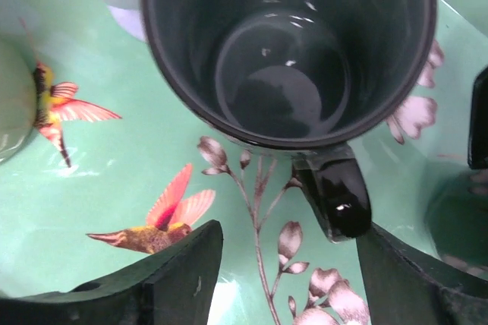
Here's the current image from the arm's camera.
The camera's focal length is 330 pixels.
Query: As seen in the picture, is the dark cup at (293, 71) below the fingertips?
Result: No.
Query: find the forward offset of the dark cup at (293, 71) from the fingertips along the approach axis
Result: Approx. 8.7cm.
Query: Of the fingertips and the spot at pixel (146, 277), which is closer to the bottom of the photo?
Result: The spot at pixel (146, 277).
